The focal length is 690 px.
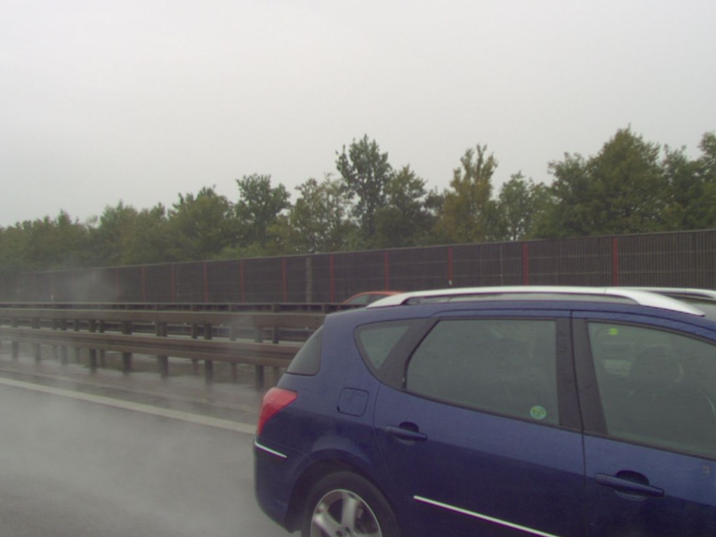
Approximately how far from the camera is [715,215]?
27588 millimetres

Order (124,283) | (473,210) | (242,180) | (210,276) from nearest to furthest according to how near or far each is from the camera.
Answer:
(473,210)
(210,276)
(242,180)
(124,283)

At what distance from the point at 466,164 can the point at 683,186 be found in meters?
11.2

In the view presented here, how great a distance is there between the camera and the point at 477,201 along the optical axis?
116ft

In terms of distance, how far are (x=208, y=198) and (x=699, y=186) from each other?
3863cm

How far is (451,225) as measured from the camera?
35.5 meters

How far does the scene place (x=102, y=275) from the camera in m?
56.4

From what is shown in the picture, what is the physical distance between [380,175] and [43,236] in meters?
42.6

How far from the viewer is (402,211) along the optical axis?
39.5m

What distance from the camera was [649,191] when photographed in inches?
1136

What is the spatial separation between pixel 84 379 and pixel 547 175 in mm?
23250

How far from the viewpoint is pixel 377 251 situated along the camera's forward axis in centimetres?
3965

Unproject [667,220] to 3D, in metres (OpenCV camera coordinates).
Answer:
(12.64, -1.92, 27.94)

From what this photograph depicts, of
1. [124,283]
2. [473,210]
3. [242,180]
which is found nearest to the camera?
[473,210]

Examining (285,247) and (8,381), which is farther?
(285,247)

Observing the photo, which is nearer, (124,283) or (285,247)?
(285,247)

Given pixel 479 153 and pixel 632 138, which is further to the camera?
pixel 479 153

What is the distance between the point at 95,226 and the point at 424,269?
41.3 metres

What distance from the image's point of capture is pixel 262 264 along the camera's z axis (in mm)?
42288

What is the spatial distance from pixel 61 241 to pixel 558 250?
51.8m

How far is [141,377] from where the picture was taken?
12.3 m

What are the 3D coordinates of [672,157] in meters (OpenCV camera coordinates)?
(13.68, -4.69, 29.84)

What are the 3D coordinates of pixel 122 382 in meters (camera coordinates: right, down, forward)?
(-3.94, 1.86, 11.59)
